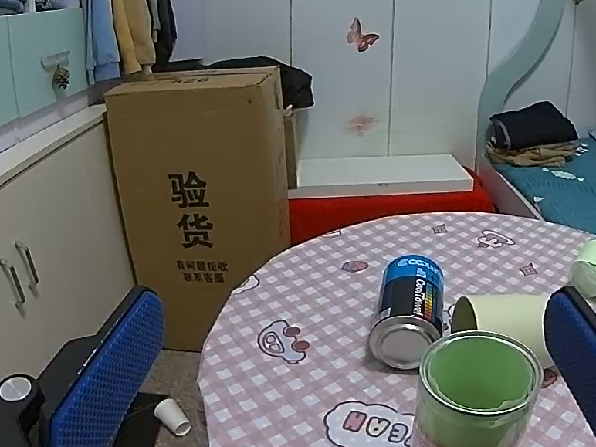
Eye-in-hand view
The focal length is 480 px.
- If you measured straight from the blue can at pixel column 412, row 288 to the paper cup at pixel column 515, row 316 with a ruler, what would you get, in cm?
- Best guess: 10.3 cm.
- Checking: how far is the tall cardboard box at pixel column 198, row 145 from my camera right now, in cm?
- Approximately 117.6 cm.
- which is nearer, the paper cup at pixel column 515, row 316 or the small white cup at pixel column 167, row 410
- It's the paper cup.
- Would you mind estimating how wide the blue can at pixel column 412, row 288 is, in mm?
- Around 59 mm across.
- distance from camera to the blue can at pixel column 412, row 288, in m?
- Roughly 0.432 m.
